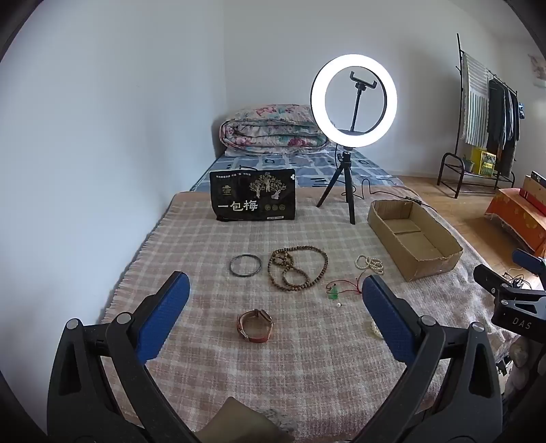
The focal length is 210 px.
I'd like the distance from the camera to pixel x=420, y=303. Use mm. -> Its depth is about 308 mm.
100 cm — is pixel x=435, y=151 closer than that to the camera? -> no
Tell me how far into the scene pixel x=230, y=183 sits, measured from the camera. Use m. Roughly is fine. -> Roughly 0.56 m.
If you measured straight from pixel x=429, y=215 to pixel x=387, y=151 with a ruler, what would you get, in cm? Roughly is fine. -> About 161 cm apart.
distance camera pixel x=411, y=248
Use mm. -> The camera is 443 mm from pixel x=411, y=248.
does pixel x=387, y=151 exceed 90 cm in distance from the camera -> yes
